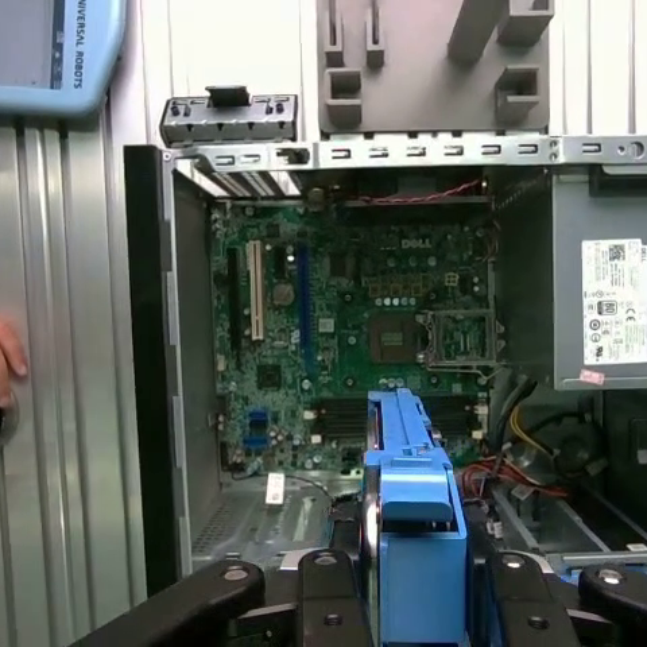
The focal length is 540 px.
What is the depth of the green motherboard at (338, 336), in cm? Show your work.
Physical size ≈ 24.4 cm
Endpoints: (216, 337), (499, 335)
Size in the image = √((499 - 216)² + (337 - 335)²) = 283 px
Distance from the camera = focal length × physical size / size in the image = 540 × 24.4 / 283 = 46.6 cm
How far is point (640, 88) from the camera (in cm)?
47.7
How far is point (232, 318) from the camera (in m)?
0.464
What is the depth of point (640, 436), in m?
0.343
